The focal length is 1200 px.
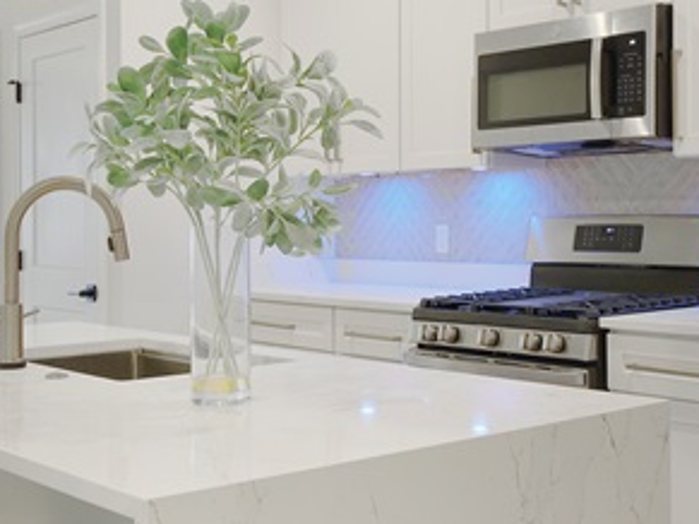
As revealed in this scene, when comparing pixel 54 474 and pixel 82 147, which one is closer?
pixel 54 474

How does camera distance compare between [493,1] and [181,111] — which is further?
[493,1]

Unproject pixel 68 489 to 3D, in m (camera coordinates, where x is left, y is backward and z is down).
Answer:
(0.34, -1.48, 0.28)

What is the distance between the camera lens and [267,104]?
6.10 feet

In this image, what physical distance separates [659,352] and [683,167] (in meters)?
0.86

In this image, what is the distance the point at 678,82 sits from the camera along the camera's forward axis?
343cm

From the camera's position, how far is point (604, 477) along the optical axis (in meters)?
1.80

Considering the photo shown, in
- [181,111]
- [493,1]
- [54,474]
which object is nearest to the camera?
[54,474]

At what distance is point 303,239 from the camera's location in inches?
74.4

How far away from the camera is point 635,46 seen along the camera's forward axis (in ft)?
11.4

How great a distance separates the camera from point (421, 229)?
15.6 feet

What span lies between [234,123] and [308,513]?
2.14 ft

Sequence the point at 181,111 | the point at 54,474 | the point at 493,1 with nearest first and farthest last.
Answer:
the point at 54,474, the point at 181,111, the point at 493,1

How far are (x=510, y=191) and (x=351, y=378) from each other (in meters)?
2.24

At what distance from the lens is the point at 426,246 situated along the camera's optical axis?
15.6ft

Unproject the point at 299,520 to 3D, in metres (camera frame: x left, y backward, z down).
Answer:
(0.06, -1.47, 0.32)

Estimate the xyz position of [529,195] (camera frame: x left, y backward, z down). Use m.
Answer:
(-0.65, -4.29, -0.24)

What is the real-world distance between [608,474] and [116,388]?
0.89 m

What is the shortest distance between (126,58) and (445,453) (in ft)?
10.5

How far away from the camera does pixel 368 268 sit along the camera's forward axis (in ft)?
16.3

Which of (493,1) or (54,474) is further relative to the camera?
(493,1)

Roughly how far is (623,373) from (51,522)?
65.0 inches

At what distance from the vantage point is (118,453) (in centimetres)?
160
